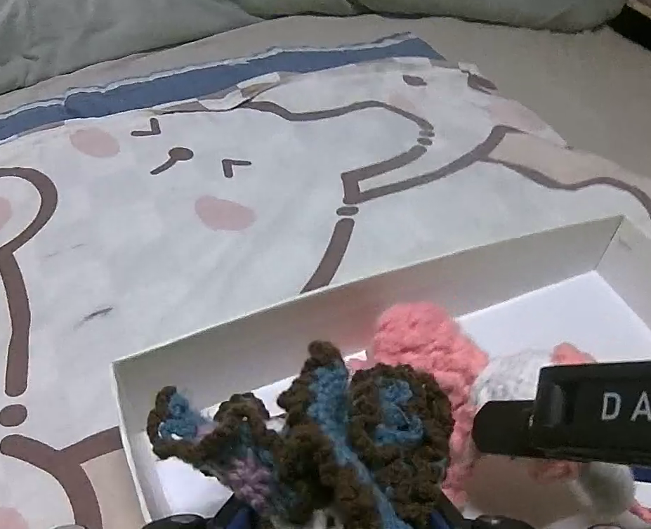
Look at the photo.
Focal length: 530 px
From where this photo was taken, how far away is the spot at pixel (588, 229), in inches? No need to be exact.
~12 in.
From this vantage point, how far off is the spot at pixel (357, 190), in inches? No need to be exact.
~14 in.
Along the camera's optical axis, how much farther is the spot at pixel (161, 307) than the spot at pixel (102, 462), in inches? No need to be exact.
~3 in.
